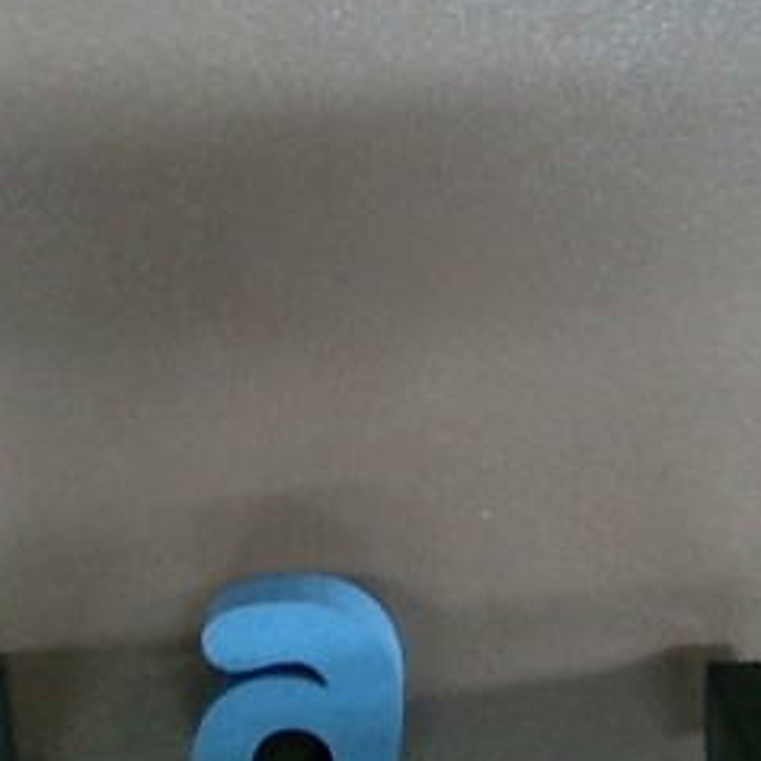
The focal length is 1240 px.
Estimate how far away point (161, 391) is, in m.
0.140
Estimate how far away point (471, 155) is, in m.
0.137
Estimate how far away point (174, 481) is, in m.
0.142
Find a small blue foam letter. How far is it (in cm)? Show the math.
Pixel: (298, 743)
Opposite edges: (206, 714), (400, 730)
Apparent span = √((400 − 206)² + (730 − 714)²) = 195 px
Physical span ≈ 2.2 cm
Distance = focal length × physical span / apparent span = 1240 × 2.2 / 195 = 14.0 cm
